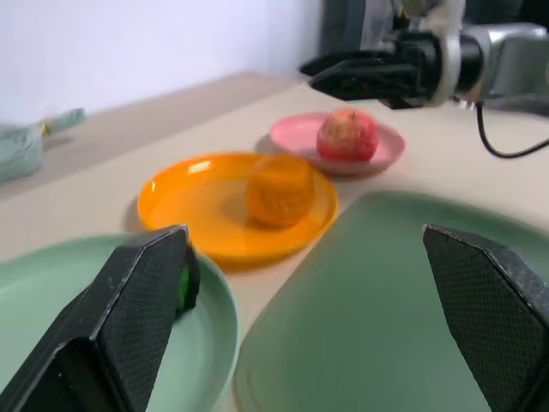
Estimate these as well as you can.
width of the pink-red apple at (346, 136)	7.5cm
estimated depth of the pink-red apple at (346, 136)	40.4cm
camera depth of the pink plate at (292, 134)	52.0cm
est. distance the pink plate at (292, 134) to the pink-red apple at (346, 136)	13.3cm
